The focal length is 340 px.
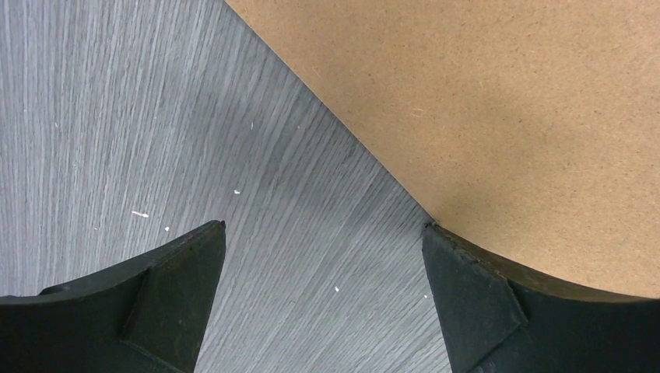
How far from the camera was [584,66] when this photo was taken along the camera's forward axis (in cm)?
11.2

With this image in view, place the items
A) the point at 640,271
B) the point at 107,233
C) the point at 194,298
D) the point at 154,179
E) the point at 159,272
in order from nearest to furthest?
the point at 159,272
the point at 194,298
the point at 640,271
the point at 154,179
the point at 107,233

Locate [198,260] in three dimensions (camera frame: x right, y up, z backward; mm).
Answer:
(-46, -25, -118)

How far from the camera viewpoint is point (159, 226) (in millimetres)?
191

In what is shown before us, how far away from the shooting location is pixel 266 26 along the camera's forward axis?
13.0 centimetres

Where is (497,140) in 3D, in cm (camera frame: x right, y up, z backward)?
(6.5, 1.9, -13.0)

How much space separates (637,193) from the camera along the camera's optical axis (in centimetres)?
12.7

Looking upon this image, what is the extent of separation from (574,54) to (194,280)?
0.149 m

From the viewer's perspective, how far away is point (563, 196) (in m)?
0.134

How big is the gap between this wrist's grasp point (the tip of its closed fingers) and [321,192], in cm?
1.7

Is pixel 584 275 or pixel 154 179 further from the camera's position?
pixel 154 179

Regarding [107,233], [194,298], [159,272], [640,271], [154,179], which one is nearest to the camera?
[159,272]

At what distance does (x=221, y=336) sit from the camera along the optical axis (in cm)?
22.0

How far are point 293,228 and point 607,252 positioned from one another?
0.454ft

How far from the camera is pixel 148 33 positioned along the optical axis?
0.143 meters

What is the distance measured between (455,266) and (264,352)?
0.157m

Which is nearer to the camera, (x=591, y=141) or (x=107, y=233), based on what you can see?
(x=591, y=141)

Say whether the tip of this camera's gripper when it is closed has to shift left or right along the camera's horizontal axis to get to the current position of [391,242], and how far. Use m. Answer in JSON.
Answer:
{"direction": "right", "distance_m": 0.032}

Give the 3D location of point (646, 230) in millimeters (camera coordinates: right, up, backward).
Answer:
(125, -16, -131)

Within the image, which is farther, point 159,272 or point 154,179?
point 154,179

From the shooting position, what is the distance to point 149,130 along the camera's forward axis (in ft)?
0.541

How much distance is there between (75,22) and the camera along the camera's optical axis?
0.491ft

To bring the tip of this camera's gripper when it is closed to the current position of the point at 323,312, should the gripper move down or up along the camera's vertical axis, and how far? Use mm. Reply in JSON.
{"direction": "down", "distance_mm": 52}

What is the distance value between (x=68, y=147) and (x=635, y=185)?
0.875 ft

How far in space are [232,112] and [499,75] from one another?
4.28 inches

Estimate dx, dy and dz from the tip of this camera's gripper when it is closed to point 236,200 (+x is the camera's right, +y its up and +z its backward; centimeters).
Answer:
(-4.4, 1.2, -2.1)

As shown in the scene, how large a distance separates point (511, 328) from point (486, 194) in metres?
0.073
